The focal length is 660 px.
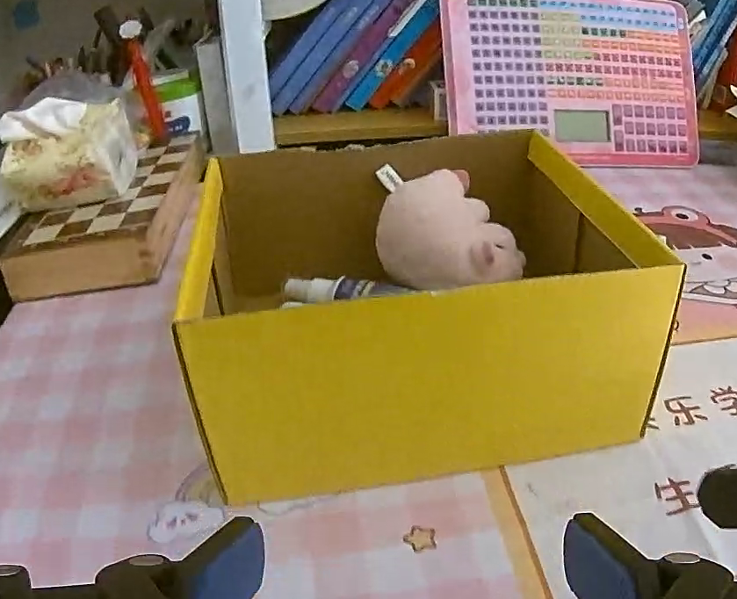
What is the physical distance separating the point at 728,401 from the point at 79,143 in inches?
22.35

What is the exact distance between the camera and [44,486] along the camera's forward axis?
0.35 metres

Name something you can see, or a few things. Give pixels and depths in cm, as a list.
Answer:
- yellow box (429,370): 30.1 cm

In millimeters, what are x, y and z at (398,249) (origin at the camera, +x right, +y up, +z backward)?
(20, 33, -439)

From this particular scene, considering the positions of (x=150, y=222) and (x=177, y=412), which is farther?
(x=150, y=222)

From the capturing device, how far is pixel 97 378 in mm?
436

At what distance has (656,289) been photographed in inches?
11.68

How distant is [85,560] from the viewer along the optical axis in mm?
304

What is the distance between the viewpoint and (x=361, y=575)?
0.29m

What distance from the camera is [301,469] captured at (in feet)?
1.07

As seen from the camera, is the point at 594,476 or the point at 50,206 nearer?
the point at 594,476

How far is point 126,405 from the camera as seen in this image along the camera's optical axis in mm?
410

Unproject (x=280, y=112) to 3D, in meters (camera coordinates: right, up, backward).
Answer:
(-0.110, 0.233, -0.793)

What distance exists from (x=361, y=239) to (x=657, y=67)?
0.48m

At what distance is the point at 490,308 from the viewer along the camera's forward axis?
0.29m

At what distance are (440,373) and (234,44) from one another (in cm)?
50.5

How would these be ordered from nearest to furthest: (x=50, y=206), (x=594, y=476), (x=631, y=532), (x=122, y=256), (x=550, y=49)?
(x=631, y=532), (x=594, y=476), (x=122, y=256), (x=50, y=206), (x=550, y=49)

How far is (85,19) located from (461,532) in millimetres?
926
